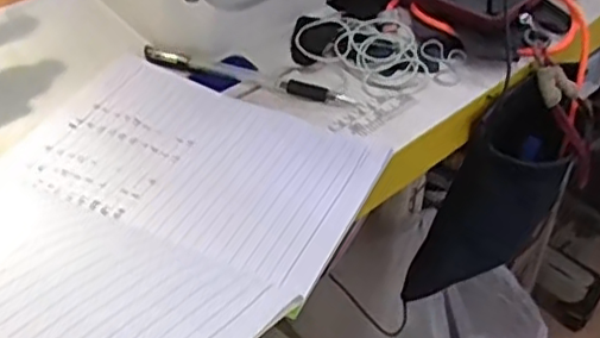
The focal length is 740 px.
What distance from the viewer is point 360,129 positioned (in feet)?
1.641

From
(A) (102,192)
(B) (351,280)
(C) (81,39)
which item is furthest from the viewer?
(B) (351,280)

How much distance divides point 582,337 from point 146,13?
976mm

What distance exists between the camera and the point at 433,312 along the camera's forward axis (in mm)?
845

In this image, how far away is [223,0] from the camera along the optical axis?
1.482 feet

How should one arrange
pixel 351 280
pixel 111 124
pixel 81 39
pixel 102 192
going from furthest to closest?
1. pixel 351 280
2. pixel 81 39
3. pixel 111 124
4. pixel 102 192

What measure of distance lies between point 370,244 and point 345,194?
1.193 feet

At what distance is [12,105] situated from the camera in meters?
0.494

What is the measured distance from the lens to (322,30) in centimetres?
56.3

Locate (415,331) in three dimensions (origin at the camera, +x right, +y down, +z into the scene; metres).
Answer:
(0.138, 0.194, 0.875)

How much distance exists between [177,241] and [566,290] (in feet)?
3.051

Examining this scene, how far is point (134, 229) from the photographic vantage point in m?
0.411

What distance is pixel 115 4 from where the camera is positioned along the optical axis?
0.561 m

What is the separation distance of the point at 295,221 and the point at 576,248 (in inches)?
39.89

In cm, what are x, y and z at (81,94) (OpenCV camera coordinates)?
(-14.6, -5.0, 50.6)

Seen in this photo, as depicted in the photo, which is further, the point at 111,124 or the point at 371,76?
the point at 371,76

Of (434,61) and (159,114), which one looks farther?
(434,61)

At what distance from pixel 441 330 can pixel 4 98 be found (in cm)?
56.0

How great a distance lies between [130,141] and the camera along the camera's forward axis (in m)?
0.476

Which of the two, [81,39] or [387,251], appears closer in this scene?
[81,39]

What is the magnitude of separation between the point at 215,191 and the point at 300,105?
0.103 m

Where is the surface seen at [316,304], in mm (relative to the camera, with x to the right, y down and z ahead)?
(22, 174, 956)

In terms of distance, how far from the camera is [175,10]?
20.42 inches
